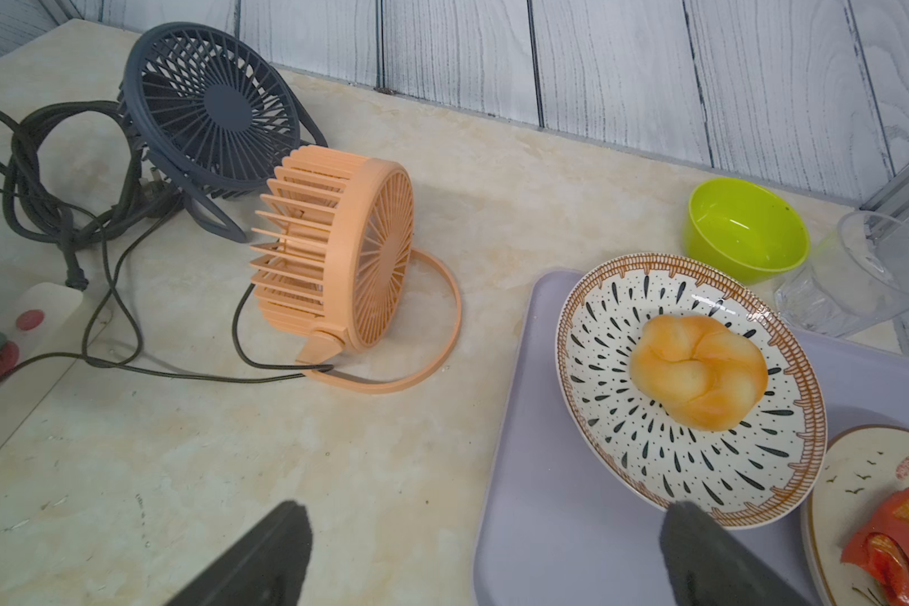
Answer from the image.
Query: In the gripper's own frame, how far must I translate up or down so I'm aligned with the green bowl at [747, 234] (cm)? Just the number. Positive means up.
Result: -4.0
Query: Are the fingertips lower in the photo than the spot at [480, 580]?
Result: no
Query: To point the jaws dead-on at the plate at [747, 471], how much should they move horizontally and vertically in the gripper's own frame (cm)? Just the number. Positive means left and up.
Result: [-18.1, -13.7]
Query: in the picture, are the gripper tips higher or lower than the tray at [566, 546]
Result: higher
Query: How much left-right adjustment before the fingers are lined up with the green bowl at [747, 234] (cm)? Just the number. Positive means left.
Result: -26.9
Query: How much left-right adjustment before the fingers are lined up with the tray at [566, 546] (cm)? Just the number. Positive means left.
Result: -5.1
